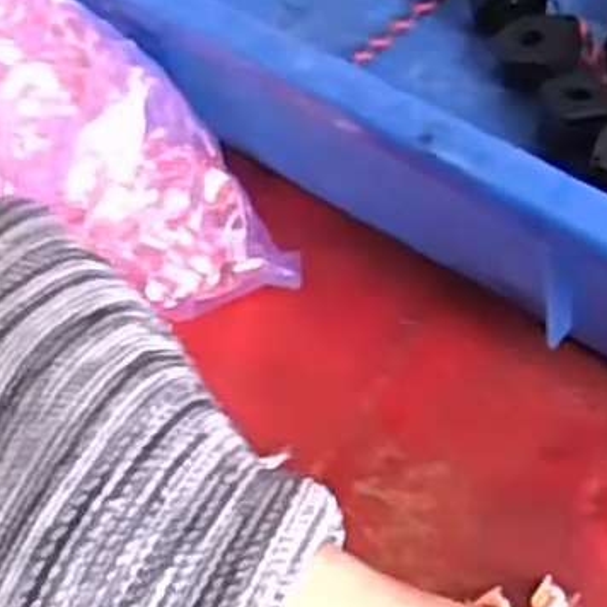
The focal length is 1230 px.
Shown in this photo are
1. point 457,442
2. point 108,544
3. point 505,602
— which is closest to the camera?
point 108,544

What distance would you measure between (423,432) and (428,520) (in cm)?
2.7

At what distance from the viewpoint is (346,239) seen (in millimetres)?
373

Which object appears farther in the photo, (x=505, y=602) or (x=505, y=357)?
(x=505, y=357)

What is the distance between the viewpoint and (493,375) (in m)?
0.340

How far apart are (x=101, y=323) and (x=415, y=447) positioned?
160 mm

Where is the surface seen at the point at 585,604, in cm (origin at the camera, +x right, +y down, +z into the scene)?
(6.9, 7.4, 29.5)

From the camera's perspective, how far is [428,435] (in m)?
0.333

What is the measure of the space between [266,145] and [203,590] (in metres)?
0.218

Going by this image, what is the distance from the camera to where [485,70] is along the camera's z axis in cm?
40.5

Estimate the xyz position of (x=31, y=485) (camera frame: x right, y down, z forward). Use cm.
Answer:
(-3.7, 2.5, 17.3)

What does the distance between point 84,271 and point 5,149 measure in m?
0.123

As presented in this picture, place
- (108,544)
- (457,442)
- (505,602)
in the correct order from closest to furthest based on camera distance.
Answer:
(108,544) < (505,602) < (457,442)

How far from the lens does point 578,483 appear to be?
31.6 cm

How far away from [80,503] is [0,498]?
0.035 ft

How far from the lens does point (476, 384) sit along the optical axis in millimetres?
340

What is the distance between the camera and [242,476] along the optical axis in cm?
18.7

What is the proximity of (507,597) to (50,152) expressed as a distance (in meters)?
0.157

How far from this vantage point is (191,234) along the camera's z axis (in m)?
0.352

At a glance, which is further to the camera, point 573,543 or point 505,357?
point 505,357

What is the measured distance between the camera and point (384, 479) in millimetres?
325

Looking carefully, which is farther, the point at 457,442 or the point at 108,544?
the point at 457,442

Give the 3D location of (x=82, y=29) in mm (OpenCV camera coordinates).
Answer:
(-57, -71, 327)
